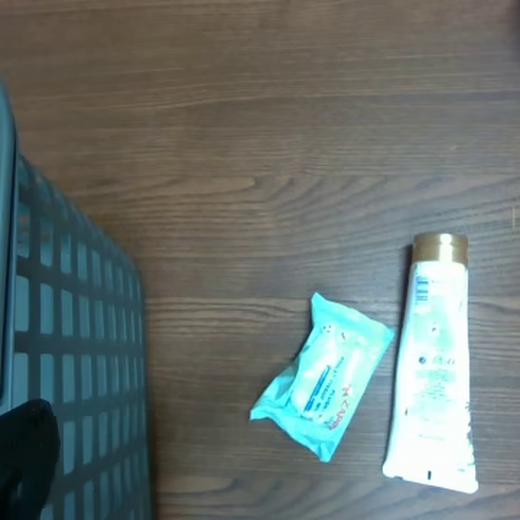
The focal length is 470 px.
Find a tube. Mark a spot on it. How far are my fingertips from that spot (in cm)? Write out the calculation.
Where the fingertips would meet: pixel (292, 427), depth ≈ 9.5 cm
Tube: pixel (431, 449), depth ≈ 38.4 cm
Forward = object depth − fingertip depth = 38.4 − 9.5 = 28.9 cm
Right of the fingertips ≈ 11.1 cm
Down from the fingertips ≈ 12.1 cm
Straight-line distance = √(forward² + right² + down²) = √(28.9² + 11.1² + 12.1²) = 33.2 cm
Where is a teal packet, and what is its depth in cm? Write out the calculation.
Position in the image: (309, 399)
Opposite edges: (290, 435), (357, 311)
Size in pixels = √((357 − 290)² + (435 − 311)²) = 141 px
Actual size ≈ 12.3 cm
Depth = focal length × actual size / size in pixels = 470 × 12.3 / 141 = 41.0 cm
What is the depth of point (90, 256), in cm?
31.0
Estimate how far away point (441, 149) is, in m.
0.469
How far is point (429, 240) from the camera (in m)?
0.419
